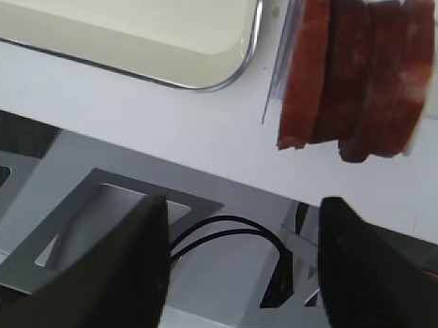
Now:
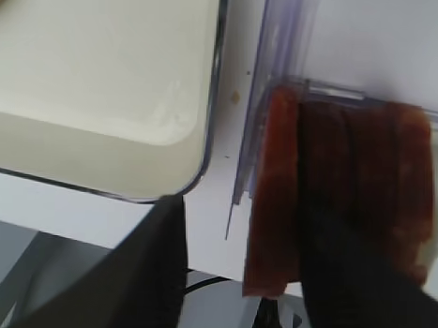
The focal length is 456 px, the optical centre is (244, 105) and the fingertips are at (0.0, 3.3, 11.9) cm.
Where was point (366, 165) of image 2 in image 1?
[382, 28]
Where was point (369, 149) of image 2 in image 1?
[385, 18]
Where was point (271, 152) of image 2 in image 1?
[309, 13]
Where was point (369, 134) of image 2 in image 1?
[386, 9]
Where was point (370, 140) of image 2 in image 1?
[386, 12]
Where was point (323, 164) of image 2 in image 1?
[349, 28]
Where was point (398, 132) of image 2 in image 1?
[409, 7]
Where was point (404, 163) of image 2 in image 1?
[412, 24]
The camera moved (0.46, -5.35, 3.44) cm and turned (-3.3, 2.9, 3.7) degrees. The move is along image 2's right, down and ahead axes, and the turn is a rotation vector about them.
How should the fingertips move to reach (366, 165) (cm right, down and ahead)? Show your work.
Match in image 1: (382, 28)
Lens distortion: small
Corrected for the turn = (382, 28) rotated by (3.3, -2.9, -3.7) degrees = (353, -6)
Parallax in y = -6 - 165 = -171 px
Pixels from centre = -6 - 105 = -111 px
Depth = (focal length · move down - pixels from centre · move ahead) / parallax = (456 · (-5.35) - (-111) · 3.44) / (-171) = (-2439.6 - (-381.84)) / (-171) = -2057.76 / (-171) = 12.0 cm
Right of the camera = (x - centre x) · depth / focal length = (366 - 244) · 12.0 / 456 = 3.2 cm
Down from the camera = (y - centre y) · depth / focal length = (165 - 105) · 12.0 / 456 = 1.6 cm
Offset = (right, down, depth) - fingertips = (3.2, 1.6, 12.0) - (0.0, 3.3, 11.9) = (3.2, -1.7, 0.1) cm
Would the fingertips close on that exact spot? maybe
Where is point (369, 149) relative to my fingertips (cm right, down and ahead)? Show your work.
Match in image 1: (385, 18)
Lens distortion: small
Corrected for the turn = (385, 18) rotated by (3.3, -2.9, -3.7) degrees = (355, -16)
Parallax in y = -16 - 149 = -165 px
Pixels from centre = -16 - 105 = -121 px
Depth = (focal length · move down - pixels from centre · move ahead) / parallax = (456 · (-5.35) - (-121) · 3.44) / (-165) = (-2439.6 - (-416.24)) / (-165) = -2023.36 / (-165) = 12.3 cm
Right of the camera = (x - centre x) · depth / focal length = (369 - 244) · 12.3 / 456 = 3.4 cm
Down from the camera = (y - centre y) · depth / focal length = (149 - 105) · 12.3 / 456 = 1.2 cm
Offset = (right, down, depth) - fingertips = (3.4, 1.2, 12.3) - (0.0, 3.3, 11.9) = (3.4, -2.1, 0.4) cm
Would the fingertips close on that exact spot? no
